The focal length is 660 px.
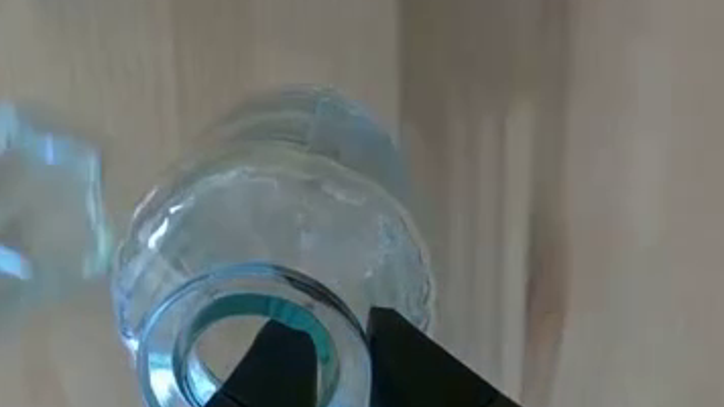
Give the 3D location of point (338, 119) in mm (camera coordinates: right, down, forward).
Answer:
(-8, -25, 197)

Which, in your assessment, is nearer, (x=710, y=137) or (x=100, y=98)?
(x=100, y=98)

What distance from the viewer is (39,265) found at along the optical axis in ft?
0.705

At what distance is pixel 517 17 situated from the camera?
0.235 meters

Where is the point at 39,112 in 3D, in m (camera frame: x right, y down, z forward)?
(-0.102, -0.029, 0.199)

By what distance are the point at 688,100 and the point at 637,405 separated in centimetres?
12.6

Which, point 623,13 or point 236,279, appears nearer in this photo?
point 236,279

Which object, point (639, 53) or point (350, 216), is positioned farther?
point (639, 53)

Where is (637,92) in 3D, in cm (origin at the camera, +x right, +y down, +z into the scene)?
(9.5, -3.8, 24.3)

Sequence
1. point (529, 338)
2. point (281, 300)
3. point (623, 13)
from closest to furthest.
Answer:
point (281, 300) < point (623, 13) < point (529, 338)

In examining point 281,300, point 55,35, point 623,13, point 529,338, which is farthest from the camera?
point 529,338

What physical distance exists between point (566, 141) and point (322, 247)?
0.146 metres

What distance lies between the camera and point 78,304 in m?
0.219

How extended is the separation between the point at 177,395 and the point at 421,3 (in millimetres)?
164

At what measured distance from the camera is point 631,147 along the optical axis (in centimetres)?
24.9

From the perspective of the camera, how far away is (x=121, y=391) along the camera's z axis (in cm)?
23.0

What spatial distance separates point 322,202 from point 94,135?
0.347ft

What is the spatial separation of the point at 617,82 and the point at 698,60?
0.027 metres

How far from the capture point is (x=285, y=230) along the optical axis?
0.130 meters

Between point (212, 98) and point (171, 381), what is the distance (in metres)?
0.102

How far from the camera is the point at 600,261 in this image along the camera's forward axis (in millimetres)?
263

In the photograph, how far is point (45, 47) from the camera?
193 millimetres

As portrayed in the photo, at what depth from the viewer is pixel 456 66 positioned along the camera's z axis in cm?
24.0
